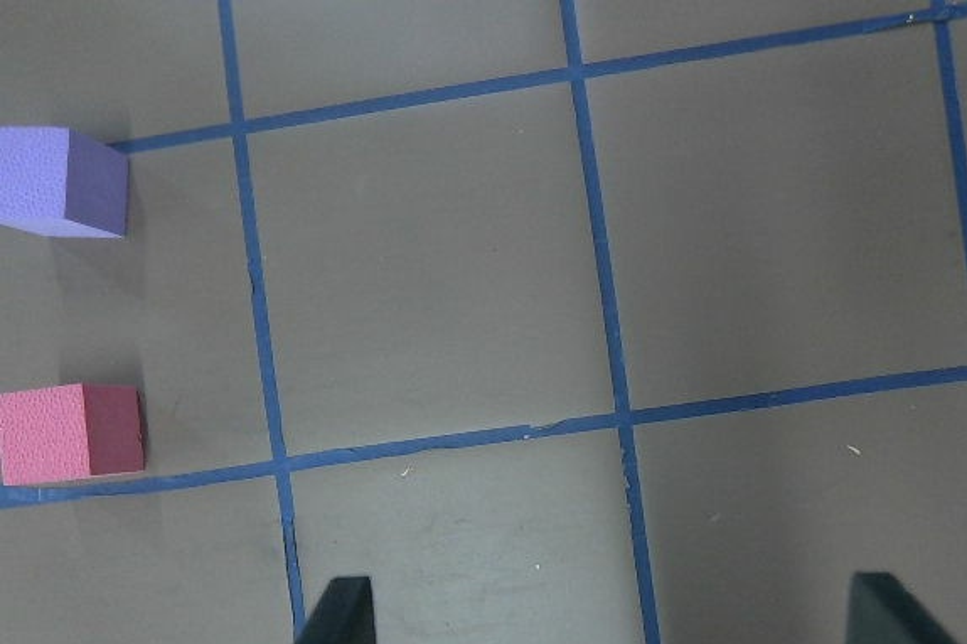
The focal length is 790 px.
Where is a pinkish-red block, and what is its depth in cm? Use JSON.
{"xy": [69, 430], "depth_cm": 49.8}
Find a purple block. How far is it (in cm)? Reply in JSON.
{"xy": [61, 181], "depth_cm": 49.6}
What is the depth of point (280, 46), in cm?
55.0
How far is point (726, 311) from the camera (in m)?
0.526
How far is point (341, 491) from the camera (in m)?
0.543
